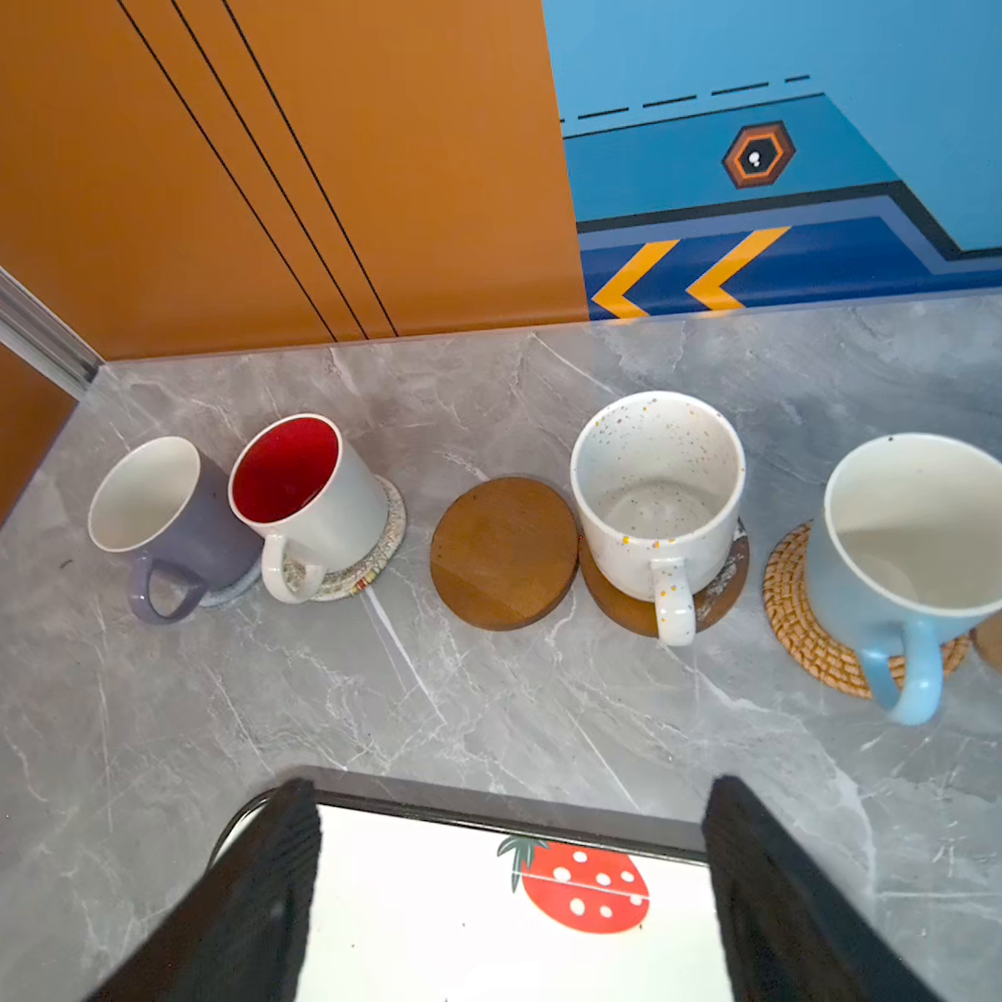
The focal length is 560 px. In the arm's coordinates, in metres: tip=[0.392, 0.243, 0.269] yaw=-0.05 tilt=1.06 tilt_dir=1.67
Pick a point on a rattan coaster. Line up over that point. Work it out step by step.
Rattan coaster: at (815, 649)
Going straight down, the gripper lands at: (631, 852)
Error right in the image ≈ 0.116 m
Error up in the image ≈ 0.093 m
Image right, in the arm's axes = (cos(yaw), sin(yaw)) = (cos(-0.05), sin(-0.05)) = (0.999, -0.050)
Image up, in the arm's axes = (-sin(yaw), cos(yaw)) = (0.050, 0.999)
Move = error right × image right + error up × image up = 0.116 × (0.999, -0.050) + 0.093 × (0.050, 0.999) = (0.121, 0.087) m
Goal = tip + move = (0.392, 0.243) + (0.121, 0.087) = (0.513, 0.330) m
Distance to move = √(0.121² + 0.087²) = 0.149 m
Lined up before the move (within 0.02 m)? 0.149 ≥ 0.02, so no
